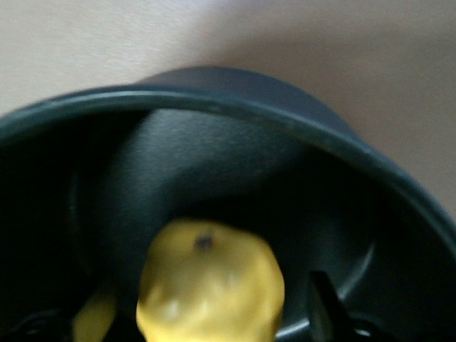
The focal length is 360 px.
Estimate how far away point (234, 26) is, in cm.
14.6
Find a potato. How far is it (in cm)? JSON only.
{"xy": [213, 292], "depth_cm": 13.2}
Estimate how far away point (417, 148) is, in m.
0.15
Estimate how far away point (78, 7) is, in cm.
15.1
